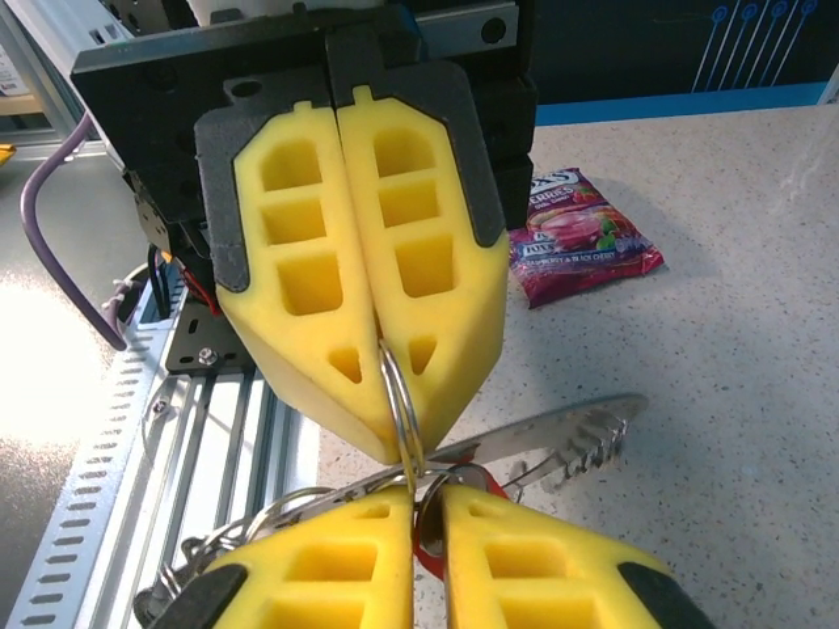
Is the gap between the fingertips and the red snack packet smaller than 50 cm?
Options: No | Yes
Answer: Yes
